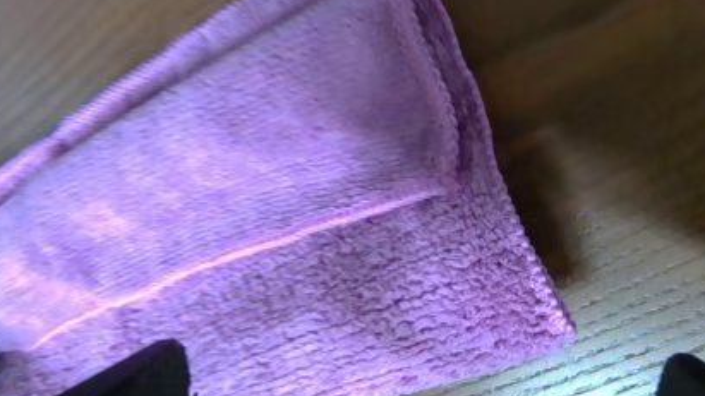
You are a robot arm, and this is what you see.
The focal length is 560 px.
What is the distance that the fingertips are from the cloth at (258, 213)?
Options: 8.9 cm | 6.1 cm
8.9 cm

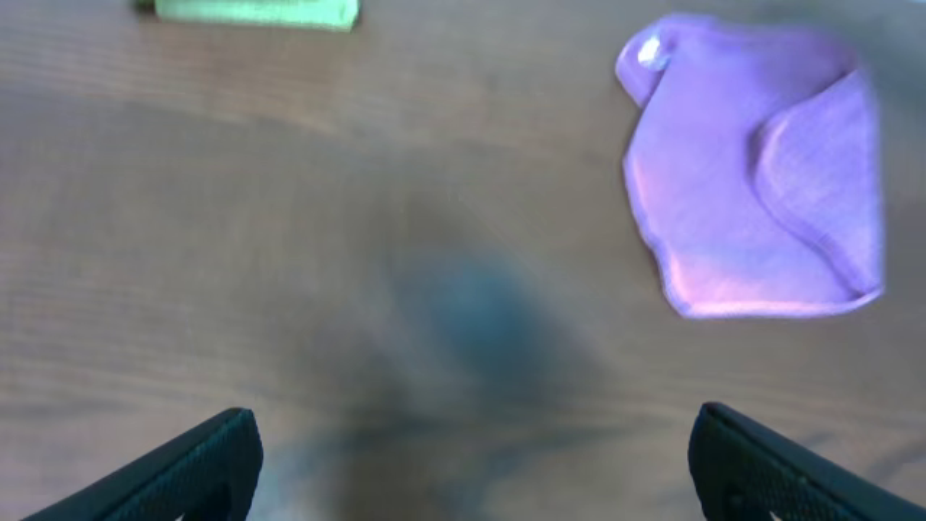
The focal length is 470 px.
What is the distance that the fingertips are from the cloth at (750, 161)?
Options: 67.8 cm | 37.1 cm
37.1 cm

